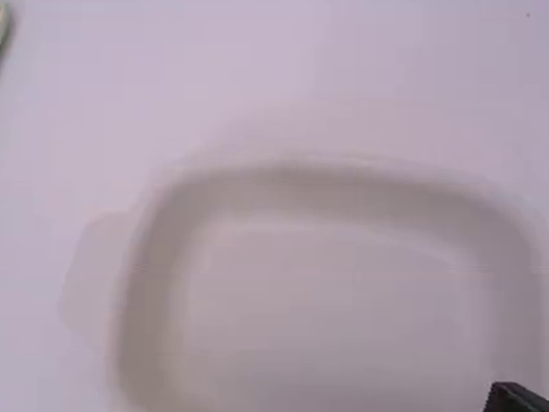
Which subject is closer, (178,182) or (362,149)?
(178,182)

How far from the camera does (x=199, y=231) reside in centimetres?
27.1

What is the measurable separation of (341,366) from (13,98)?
0.270 m

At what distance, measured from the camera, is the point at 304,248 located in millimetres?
269

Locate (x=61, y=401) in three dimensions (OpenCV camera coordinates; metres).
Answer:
(-0.110, 0.100, 0.248)

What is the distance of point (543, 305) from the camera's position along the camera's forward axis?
22.2 cm

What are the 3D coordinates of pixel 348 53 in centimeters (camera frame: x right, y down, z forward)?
(4.5, -9.4, 32.1)

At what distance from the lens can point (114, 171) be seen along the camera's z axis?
301mm

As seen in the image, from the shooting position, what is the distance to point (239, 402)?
0.240 m

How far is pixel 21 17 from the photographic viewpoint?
360 millimetres

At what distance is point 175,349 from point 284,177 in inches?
4.05

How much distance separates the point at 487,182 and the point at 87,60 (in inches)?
10.31

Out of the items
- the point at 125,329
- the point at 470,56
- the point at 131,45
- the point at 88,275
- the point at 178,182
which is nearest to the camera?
the point at 125,329

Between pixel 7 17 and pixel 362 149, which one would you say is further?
pixel 7 17

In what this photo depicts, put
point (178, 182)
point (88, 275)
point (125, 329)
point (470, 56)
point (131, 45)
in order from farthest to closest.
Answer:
point (131, 45) > point (470, 56) > point (88, 275) > point (178, 182) > point (125, 329)

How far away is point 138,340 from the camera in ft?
0.770

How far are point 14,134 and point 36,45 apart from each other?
2.86 inches

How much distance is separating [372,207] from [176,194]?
0.099 meters

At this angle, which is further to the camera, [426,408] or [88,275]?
[88,275]

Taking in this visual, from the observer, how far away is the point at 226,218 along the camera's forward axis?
274mm

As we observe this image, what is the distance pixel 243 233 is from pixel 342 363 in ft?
0.278

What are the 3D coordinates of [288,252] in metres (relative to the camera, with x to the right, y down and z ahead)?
(0.007, 0.025, 0.269)

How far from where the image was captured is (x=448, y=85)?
30.6 cm
